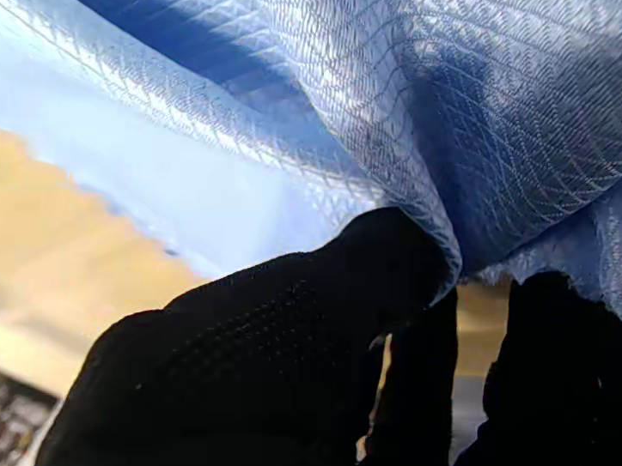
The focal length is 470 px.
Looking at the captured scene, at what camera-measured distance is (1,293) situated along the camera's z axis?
1.176 ft

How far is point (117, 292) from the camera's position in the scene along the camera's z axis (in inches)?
10.58

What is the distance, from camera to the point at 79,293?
29.6cm

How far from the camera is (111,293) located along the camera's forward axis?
0.902 feet

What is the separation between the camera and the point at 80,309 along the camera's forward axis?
321 mm

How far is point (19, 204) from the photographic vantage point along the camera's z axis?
22.8 centimetres

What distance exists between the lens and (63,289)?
30.1 cm

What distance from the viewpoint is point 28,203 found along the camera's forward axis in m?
0.224
